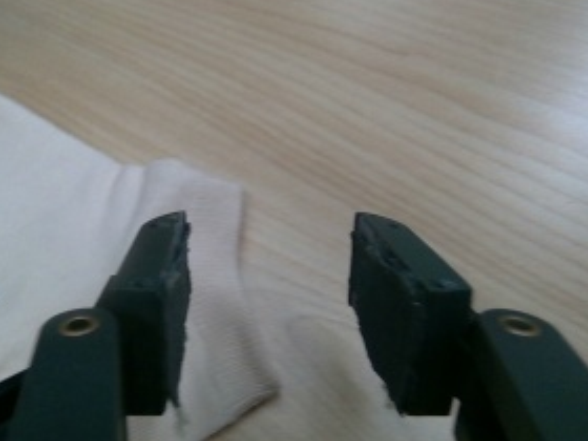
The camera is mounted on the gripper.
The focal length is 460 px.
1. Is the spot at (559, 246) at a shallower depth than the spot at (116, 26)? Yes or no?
yes
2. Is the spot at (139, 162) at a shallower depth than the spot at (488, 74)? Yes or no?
yes
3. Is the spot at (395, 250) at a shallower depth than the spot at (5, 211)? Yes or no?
yes
